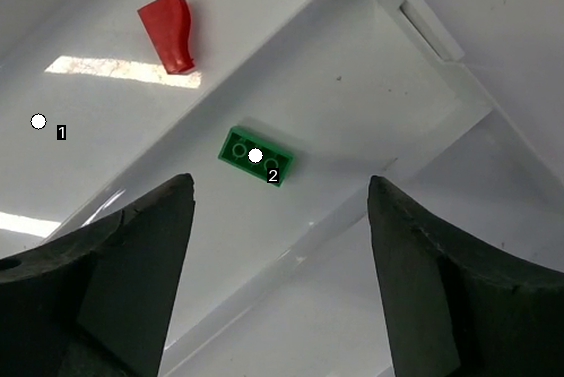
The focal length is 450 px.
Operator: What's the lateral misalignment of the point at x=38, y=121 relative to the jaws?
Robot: The left/right gap between the gripper fingers and the point at x=38, y=121 measures 0.121 metres to the left.
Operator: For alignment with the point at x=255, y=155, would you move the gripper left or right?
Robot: From the hand's current position, the point at x=255, y=155 is to the left.
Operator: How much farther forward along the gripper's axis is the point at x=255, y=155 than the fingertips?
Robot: In the gripper's forward direction, the gap from the tips to the point at x=255, y=155 measures 0.042 metres.
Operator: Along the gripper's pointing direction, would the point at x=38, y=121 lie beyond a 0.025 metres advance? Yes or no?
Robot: yes
